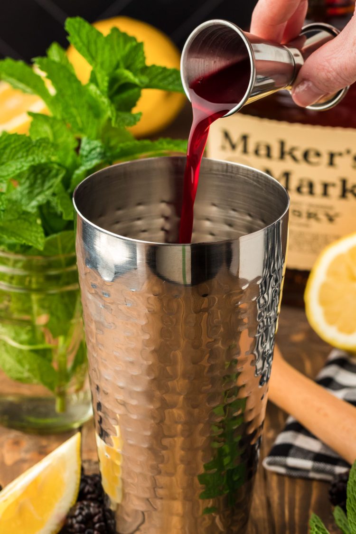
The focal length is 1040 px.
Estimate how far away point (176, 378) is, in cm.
38.5
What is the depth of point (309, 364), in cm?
55.7
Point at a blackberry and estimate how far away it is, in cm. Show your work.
Position in the image: (339, 490)
Edges: (337, 505), (341, 473)
Size in pixels = √((341 - 337)² + (505 - 473)²) = 32 px
Physical size ≈ 1.4 cm
Distance from the camera = focal length × physical size / size in pixels = 1040 × 1.4 / 32 = 45.5 cm
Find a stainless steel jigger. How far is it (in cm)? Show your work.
Position in the image: (258, 54)
Edges: (182, 52), (347, 88)
Size in pixels = √((347 - 182)² + (88 - 52)²) = 169 px
Physical size ≈ 6.8 cm
Distance from the camera = focal length × physical size / size in pixels = 1040 × 6.8 / 169 = 41.8 cm
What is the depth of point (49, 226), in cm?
47.0
